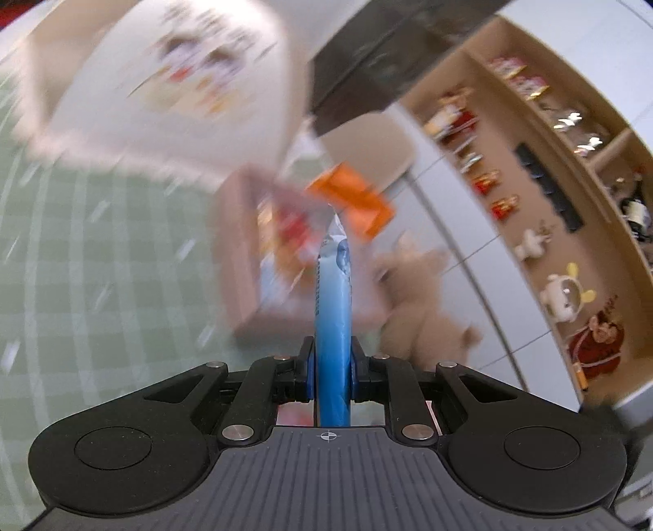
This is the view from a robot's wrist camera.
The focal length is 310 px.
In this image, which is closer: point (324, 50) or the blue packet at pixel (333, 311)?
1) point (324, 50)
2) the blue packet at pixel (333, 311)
2
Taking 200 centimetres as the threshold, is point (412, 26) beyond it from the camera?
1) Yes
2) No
2
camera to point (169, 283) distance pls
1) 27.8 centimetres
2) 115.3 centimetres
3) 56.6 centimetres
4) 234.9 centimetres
1
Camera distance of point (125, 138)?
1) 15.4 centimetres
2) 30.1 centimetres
2
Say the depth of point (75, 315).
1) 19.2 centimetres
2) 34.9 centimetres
1
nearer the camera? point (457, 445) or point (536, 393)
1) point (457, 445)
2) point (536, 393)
1
